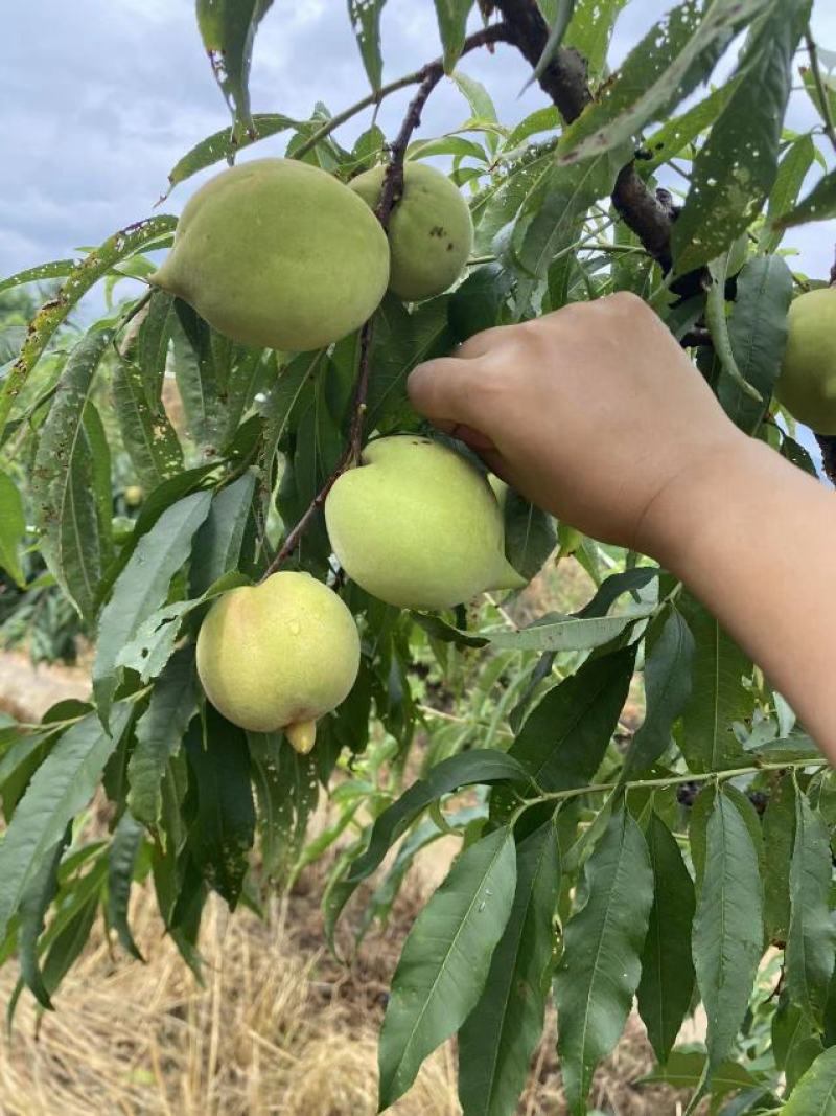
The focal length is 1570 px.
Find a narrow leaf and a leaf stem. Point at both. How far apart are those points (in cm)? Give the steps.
Narrow leaf: pixel (70, 480), depth ≈ 60.8 cm
Leaf stem: pixel (680, 779), depth ≈ 59.3 cm
Gap in the image plane ≈ 26.0 cm
Depth gap = 60.8 - 59.3 = 1.5 cm
Distance = √(gap in the image plane² + depth gap²) = √(26.0² + 1.5²) = 26.0 cm
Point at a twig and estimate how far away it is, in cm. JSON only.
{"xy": [382, 215], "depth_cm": 53.3}
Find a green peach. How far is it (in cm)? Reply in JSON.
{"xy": [278, 256], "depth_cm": 48.6}
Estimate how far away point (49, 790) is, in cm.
65.3
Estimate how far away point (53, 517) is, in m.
0.610
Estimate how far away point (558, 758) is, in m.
0.593
